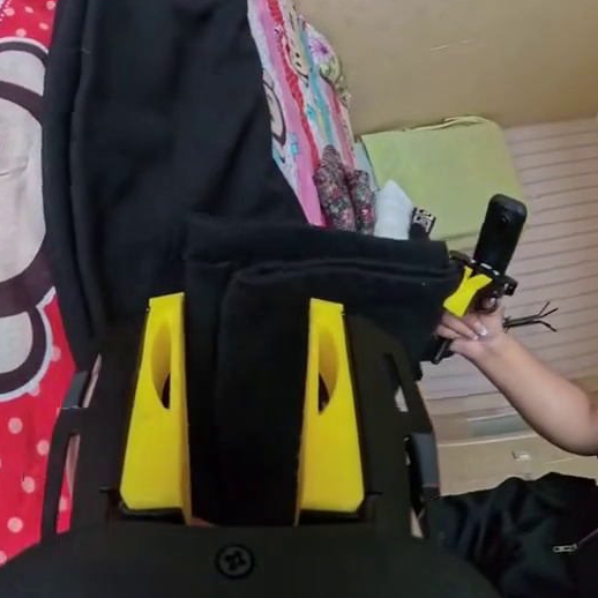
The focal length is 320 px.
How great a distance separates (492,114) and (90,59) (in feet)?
12.152

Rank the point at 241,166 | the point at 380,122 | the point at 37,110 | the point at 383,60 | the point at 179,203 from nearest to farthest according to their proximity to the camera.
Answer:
the point at 37,110 < the point at 179,203 < the point at 241,166 < the point at 383,60 < the point at 380,122

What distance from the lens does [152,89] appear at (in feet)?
0.782

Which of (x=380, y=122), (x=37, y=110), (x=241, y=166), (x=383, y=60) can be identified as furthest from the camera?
(x=380, y=122)

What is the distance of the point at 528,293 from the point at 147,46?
3.811 meters

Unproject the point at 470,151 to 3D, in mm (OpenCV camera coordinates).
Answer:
(1681, -1398, 2755)

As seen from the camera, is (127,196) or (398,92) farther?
(398,92)

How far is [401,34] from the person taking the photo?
64.10 inches

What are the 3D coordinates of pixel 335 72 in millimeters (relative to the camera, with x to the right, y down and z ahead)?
(235, -1234, 1542)

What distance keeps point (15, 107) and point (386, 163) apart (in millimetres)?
3137

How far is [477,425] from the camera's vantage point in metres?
2.939

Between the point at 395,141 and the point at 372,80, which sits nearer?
the point at 372,80

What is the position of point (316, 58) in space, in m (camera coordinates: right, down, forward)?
(0.127, -1.189, 1.371)

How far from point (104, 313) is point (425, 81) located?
9.383ft

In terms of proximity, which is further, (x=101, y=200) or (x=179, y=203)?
(x=179, y=203)

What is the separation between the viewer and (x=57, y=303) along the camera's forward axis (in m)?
0.170

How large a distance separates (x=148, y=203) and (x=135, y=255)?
50mm

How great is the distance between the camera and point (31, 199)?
15.9cm

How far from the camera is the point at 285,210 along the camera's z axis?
1.514 ft

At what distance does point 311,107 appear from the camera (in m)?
1.064

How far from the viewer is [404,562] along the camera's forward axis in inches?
1.86

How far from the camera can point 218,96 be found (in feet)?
1.090

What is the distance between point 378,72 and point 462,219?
1521 mm
